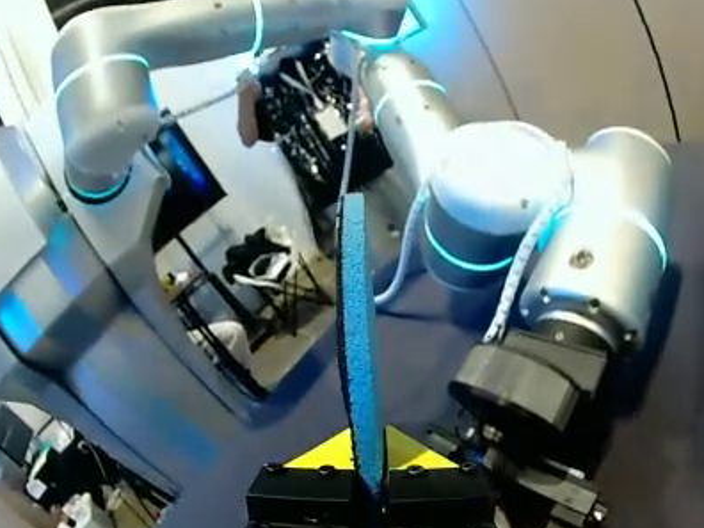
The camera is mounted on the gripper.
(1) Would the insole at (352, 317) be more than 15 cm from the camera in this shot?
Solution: no
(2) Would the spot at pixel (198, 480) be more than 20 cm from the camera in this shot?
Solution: yes
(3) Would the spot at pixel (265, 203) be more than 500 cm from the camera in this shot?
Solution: no
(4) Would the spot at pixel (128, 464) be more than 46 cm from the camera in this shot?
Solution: yes
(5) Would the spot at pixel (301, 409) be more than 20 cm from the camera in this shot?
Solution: yes
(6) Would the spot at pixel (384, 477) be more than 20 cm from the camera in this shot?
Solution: no
